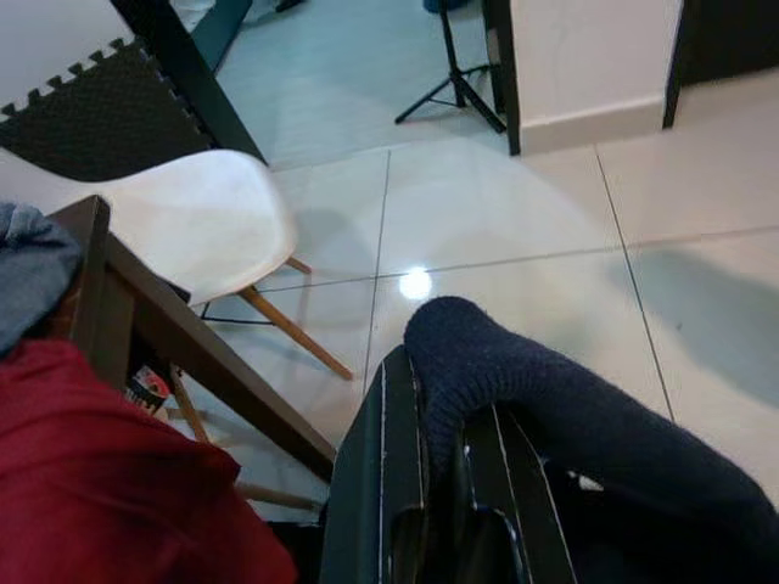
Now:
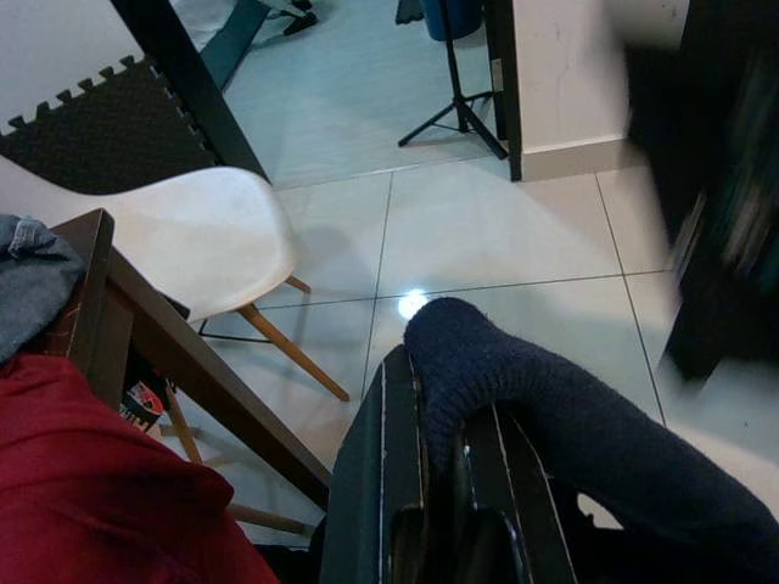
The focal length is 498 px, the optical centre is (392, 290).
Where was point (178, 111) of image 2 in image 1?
[171, 94]
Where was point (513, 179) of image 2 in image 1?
[511, 153]
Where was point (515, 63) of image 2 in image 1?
[511, 35]
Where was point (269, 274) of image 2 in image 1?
[269, 257]
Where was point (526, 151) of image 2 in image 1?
[524, 124]
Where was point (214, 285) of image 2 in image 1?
[215, 268]
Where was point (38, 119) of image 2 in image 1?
[30, 107]
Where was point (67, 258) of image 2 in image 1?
[64, 244]
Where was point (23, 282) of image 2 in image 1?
[23, 270]
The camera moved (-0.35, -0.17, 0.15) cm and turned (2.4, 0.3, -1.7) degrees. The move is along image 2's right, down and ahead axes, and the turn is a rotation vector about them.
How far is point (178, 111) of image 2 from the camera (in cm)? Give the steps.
Match in image 1: (171, 94)
Lens distortion: small
Without the rotation = (171, 94) rotated by (-2.4, -0.3, 1.7) degrees = (177, 111)
Shift in x = 177 - 178 = -1 px, too small to triangulate
Estimated depth ≈ 122.8 cm
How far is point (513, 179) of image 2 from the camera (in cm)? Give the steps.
Match in image 1: (511, 153)
Lens distortion: small
Without the rotation = (511, 153) rotated by (-2.4, -0.3, 1.7) degrees = (511, 179)
Shift in x = 511 - 513 = -2 px, too small to triangulate
Estimated depth ≈ 141.8 cm
